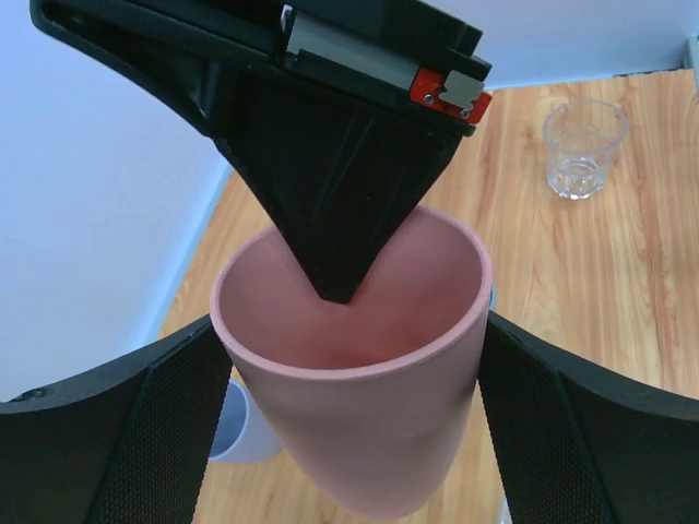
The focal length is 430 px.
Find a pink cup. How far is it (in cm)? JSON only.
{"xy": [363, 384], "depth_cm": 9.4}
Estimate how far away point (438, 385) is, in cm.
10.6
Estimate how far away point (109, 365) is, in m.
0.097
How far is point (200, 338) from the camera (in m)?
0.123
